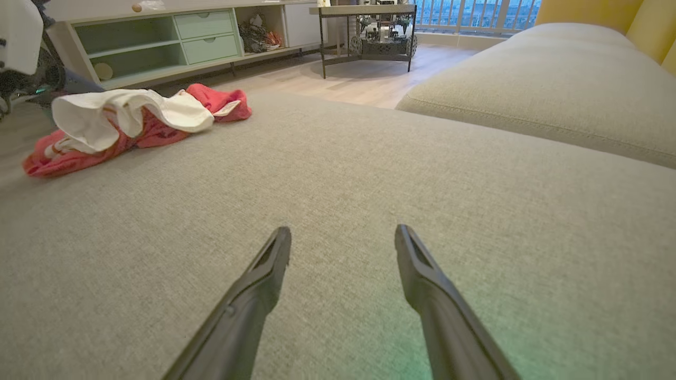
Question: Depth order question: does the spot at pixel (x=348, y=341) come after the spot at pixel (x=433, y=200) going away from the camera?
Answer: Nope

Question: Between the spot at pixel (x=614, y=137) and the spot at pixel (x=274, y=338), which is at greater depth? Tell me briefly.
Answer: The spot at pixel (x=614, y=137) is the farther one.

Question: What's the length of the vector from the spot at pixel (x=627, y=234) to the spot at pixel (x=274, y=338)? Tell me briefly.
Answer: That's roughly 7.6 inches.

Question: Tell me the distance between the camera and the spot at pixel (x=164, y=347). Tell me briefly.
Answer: 4.4 inches, roughly.

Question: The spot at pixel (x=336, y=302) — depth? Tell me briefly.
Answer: Roughly 4.7 inches.

